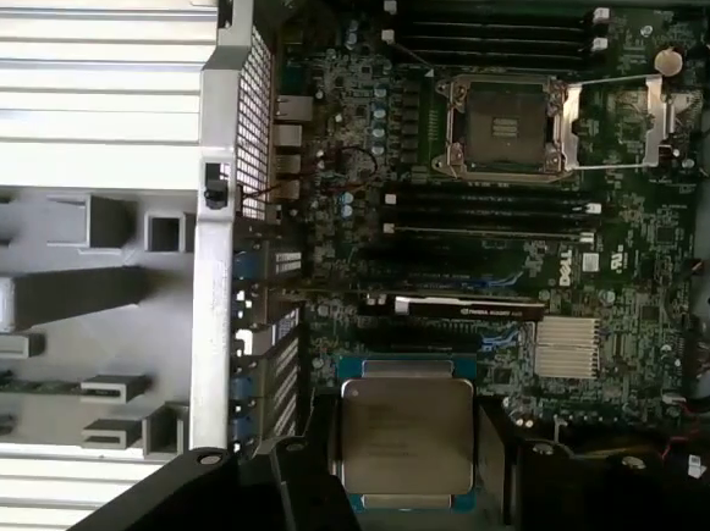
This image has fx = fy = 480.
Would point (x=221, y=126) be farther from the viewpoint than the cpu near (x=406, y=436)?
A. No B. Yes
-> B
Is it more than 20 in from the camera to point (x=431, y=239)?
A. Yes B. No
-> B
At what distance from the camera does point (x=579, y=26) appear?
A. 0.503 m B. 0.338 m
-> B
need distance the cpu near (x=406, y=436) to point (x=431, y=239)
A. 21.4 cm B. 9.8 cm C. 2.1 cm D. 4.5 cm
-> A
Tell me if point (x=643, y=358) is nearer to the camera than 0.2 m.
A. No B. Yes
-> A
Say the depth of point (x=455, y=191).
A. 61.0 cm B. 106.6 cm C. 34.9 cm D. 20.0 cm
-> C
